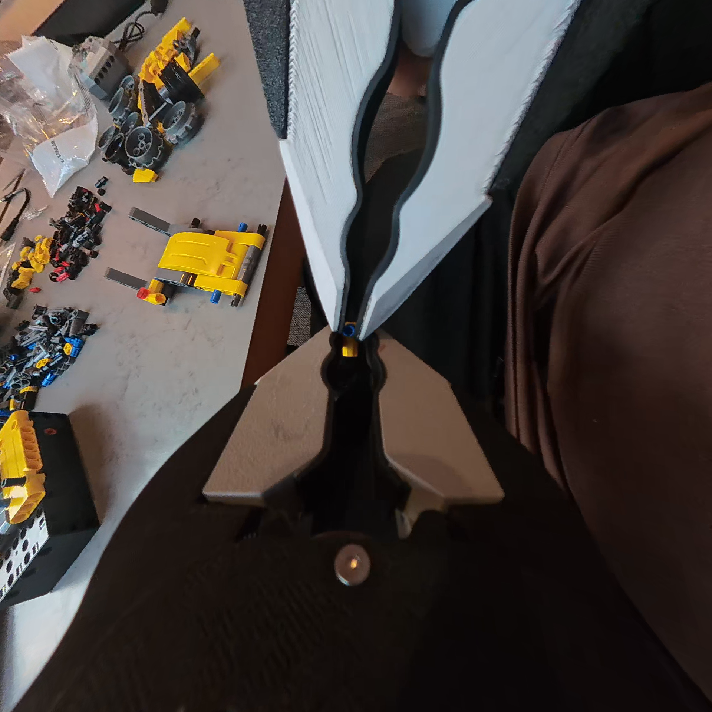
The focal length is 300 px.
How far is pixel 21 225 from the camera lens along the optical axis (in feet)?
1.37

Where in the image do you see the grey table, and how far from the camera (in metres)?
(173, 365), 0.196 metres

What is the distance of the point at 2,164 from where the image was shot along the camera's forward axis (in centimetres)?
56.8

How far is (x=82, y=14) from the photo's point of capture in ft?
1.63

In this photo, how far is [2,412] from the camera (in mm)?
252

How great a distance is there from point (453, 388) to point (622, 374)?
0.228 ft

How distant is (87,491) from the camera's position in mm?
195

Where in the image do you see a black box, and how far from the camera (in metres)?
(57, 501), 0.179 metres

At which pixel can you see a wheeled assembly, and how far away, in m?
(154, 115), 0.266 m

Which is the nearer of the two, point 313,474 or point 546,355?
point 313,474

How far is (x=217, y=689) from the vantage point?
0.04 m

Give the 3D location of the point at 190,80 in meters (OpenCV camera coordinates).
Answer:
(-0.147, -0.246, 0.266)

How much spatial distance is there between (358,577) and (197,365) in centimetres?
17.0

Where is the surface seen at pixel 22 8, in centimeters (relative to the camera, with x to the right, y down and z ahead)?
(-53.4, -55.6, 47.8)

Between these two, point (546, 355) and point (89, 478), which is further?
point (89, 478)

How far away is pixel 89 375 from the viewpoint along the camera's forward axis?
0.776 ft

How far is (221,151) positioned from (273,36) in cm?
21.0

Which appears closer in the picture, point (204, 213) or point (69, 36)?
point (204, 213)

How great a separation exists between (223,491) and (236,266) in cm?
15.2

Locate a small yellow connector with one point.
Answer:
(349, 349)

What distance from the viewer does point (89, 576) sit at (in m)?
0.18
